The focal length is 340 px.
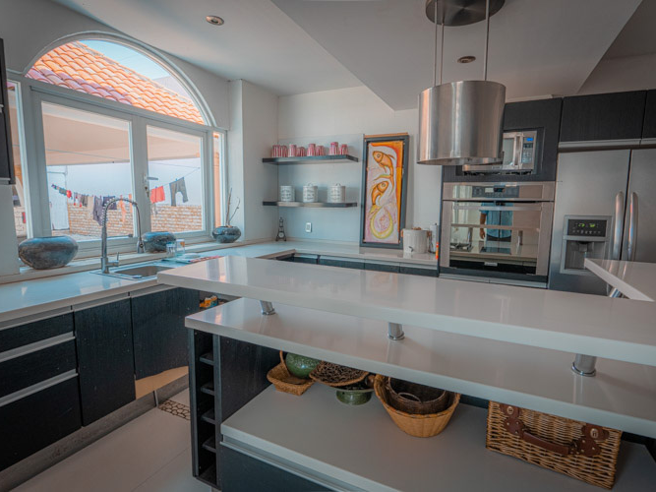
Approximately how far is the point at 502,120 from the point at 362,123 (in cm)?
252

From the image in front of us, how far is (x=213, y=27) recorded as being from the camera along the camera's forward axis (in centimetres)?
248

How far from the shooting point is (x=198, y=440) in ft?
4.73

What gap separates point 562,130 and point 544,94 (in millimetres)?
567

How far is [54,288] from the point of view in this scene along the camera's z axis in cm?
197

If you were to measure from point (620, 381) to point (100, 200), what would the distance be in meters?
3.17

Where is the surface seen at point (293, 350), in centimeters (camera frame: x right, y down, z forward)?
(-11, 35, 114)

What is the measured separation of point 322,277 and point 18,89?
239 centimetres

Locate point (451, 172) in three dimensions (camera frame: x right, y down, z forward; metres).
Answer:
(1.03, -0.61, 2.79)

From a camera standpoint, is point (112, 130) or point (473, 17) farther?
point (112, 130)

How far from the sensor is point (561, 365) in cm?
97

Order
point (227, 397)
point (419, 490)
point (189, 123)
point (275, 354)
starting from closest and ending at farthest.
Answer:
point (419, 490)
point (227, 397)
point (275, 354)
point (189, 123)

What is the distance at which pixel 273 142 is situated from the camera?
4151 mm

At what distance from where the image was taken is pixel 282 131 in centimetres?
415

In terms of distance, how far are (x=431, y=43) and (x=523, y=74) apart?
36.1 inches

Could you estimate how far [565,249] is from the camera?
8.01ft

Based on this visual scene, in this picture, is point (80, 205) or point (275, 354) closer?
point (275, 354)

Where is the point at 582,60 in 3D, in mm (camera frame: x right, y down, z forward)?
(1631, -1185, 2116)

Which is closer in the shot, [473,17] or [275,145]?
[473,17]

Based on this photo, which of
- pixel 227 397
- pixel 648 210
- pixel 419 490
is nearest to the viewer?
pixel 419 490

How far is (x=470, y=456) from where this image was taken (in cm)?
100

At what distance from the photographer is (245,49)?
2.83 meters

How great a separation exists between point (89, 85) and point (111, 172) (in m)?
0.63
